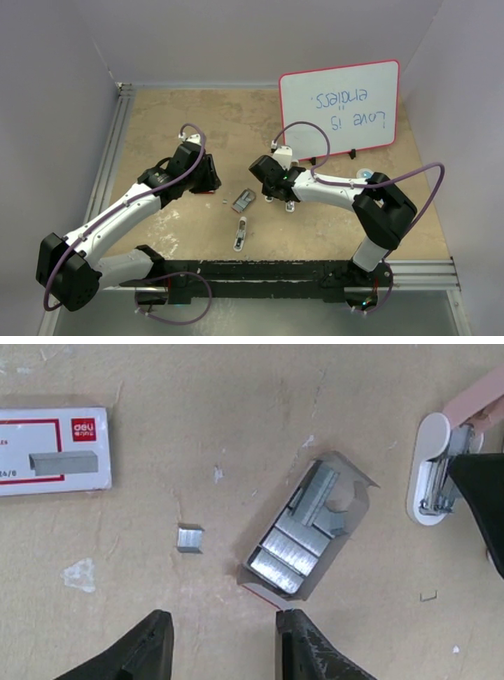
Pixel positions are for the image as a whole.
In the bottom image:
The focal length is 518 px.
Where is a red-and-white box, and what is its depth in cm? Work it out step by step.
Location: (22, 452)
Edges: (20, 409), (22, 495)
Size in the image = √((22 - 20)² + (495 - 409)²) = 86 px
Physical size ≈ 3.6 cm
Depth = focal length · physical size / size in the image = 518 · 3.6 / 86 = 21.7 cm
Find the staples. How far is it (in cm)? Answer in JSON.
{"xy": [295, 551], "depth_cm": 28.5}
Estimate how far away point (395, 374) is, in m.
0.294
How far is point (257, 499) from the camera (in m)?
0.279
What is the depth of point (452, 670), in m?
0.358
